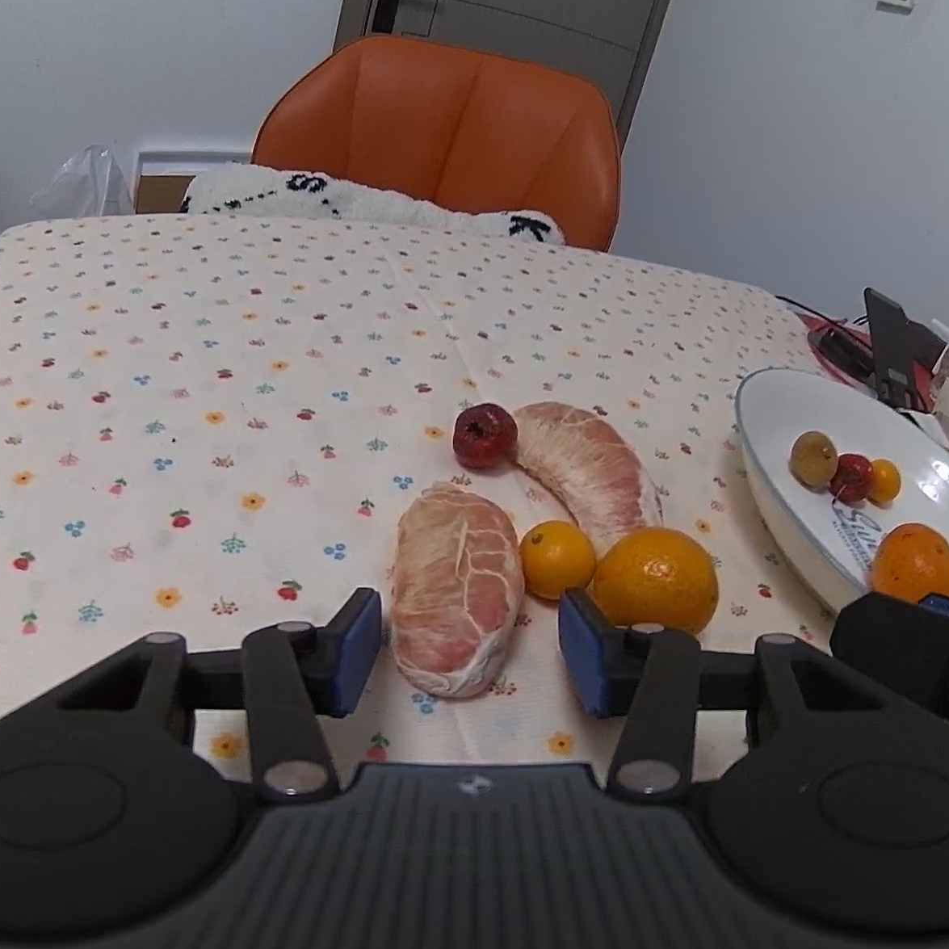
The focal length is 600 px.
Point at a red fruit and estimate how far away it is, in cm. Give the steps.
Position in the image: (485, 434)
Endpoints: (452, 445), (516, 426)
Span in the image = sqrt((516 - 452)^2 + (445 - 426)^2) = 67 px
Real span ≈ 2.5 cm
Depth = focal length * real span / span in the image = 600 * 2.5 / 67 = 22.4 cm
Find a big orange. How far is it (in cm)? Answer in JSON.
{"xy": [656, 577], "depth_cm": 16.4}
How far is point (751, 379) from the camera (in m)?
0.272
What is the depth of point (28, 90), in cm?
103.1
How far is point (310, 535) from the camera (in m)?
0.189
